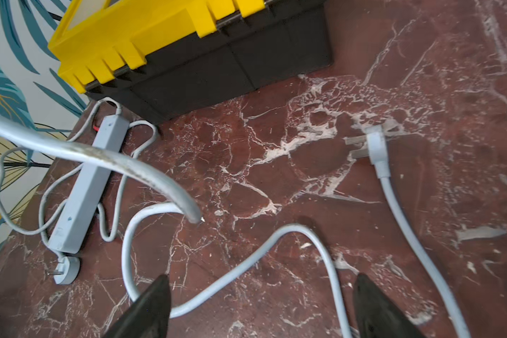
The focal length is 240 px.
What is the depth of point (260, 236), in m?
0.275
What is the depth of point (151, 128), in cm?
44.8
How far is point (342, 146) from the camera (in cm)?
27.8
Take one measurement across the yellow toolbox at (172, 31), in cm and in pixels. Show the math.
Real size ≈ 34.6 cm
Edge pixels: (55, 31), (326, 31)
Size in the image = 326 − 55 = 271 px
